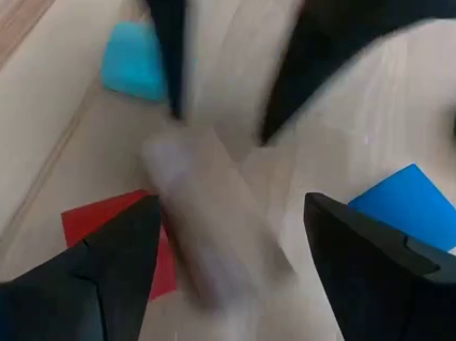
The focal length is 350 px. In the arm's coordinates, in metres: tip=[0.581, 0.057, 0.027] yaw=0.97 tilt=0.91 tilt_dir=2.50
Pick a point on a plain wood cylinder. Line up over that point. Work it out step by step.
Plain wood cylinder: at (204, 218)
Spot straight below the gripper: (227, 211)
Gap right in the picture ~ -0.007 m
Gap up in the picture ~ -0.002 m
Picture right, in the arm's axes = (cos(yaw), sin(yaw)) = (cos(0.97), sin(0.97)) = (0.565, 0.825)
Picture up, in the arm's axes = (-sin(yaw), cos(yaw)) = (-0.825, 0.565)
Move = gap right * picture right + gap up * picture up = -0.007 * (0.565, 0.825) + (-0.002) * (-0.825, 0.565) = (-0.002, -0.007) m
Target = tip + move = (0.581, 0.057) + (-0.002, -0.007) = (0.579, 0.050) m
Distance to move = sqrt((-0.002)**2 + (-0.007)**2) = 0.007 m
Lined up before the move (within 0.02 m)? 0.007 < 0.02, so yes
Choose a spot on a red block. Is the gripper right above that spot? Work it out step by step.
Red block: at (89, 219)
Spot straight below the gripper: (227, 211)
Gap right in the picture ~ -0.044 m
Gap up in the picture ~ -0.002 m
Picture right, in the arm's axes = (cos(yaw), sin(yaw)) = (cos(0.97), sin(0.97)) = (0.565, 0.825)
Picture up, in the arm's axes = (-sin(yaw), cos(yaw)) = (-0.825, 0.565)
Move = gap right * picture right + gap up * picture up = -0.044 * (0.565, 0.825) + (-0.002) * (-0.825, 0.565) = (-0.023, -0.037) m
Target = tip + move = (0.581, 0.057) + (-0.023, -0.037) = (0.558, 0.020) m
Distance to move = sqrt((-0.023)**2 + (-0.037)**2) = 0.044 m
Lined up (within 0.02 m)? 0.044 >= 0.02, so no
